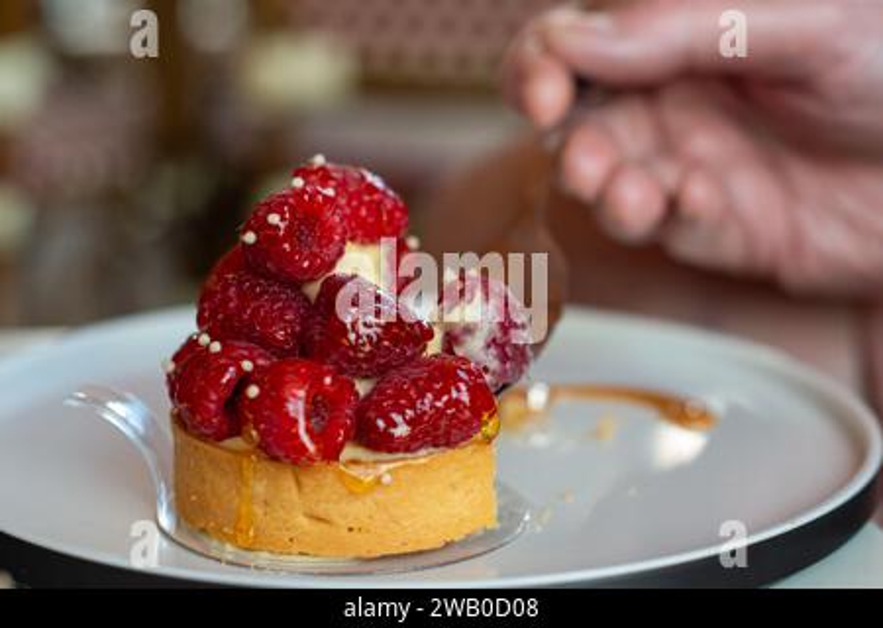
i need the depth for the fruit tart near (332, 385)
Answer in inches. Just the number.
18.2
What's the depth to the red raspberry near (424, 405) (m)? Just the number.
0.466
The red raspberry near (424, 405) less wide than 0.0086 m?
No.
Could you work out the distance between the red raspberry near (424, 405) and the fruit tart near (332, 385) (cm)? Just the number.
2.1
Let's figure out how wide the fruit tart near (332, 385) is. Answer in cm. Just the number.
8.1
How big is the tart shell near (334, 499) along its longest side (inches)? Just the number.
2.8
